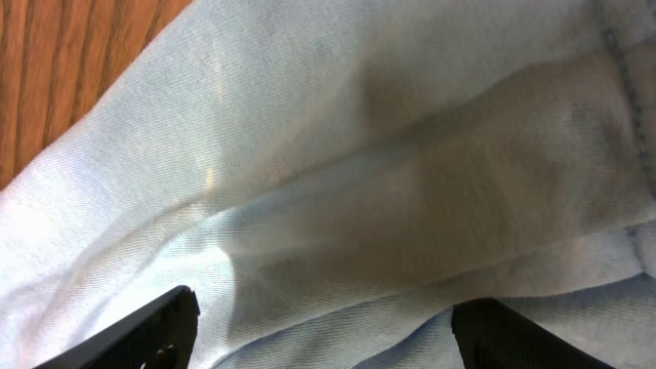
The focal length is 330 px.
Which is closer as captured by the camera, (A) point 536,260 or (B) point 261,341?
(A) point 536,260

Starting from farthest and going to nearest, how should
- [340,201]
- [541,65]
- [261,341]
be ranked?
[261,341]
[340,201]
[541,65]

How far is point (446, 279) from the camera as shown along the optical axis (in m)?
0.096

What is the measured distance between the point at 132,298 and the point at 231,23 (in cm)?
12.3

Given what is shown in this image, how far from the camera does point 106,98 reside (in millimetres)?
109

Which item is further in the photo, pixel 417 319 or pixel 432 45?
pixel 417 319

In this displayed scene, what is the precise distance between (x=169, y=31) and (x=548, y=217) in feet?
0.377

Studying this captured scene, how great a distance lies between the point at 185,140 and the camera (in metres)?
0.107

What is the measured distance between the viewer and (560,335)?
0.321 feet

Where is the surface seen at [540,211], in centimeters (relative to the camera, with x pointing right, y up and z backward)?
(5.5, -0.7, -8.4)

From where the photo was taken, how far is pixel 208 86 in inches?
3.85

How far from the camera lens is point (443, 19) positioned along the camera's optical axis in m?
0.076

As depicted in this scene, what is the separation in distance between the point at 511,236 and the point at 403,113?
44mm

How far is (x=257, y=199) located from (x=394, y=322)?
0.057 metres

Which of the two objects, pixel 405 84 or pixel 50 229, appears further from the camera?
pixel 50 229

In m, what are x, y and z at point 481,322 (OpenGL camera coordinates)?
(0.037, -0.033, -0.079)

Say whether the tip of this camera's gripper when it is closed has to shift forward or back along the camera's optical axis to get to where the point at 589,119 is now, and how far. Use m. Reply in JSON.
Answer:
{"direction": "back", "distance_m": 0.021}

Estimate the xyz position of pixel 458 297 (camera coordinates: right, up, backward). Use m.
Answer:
(0.040, -0.034, -0.099)

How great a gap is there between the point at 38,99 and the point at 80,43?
1.23 inches

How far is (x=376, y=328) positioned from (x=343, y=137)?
0.062 metres

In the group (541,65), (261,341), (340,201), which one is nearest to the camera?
(541,65)

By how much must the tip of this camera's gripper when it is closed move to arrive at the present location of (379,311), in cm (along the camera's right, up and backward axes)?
(1.7, -0.5, -0.9)

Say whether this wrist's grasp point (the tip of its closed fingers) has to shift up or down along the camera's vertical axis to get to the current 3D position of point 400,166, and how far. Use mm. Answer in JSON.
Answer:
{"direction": "up", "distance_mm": 39}

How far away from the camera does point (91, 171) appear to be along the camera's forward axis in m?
0.123

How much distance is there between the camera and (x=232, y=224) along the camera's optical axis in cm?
11.1

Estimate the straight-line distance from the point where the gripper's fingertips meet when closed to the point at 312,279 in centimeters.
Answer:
1.3

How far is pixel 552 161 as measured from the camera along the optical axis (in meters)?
0.078
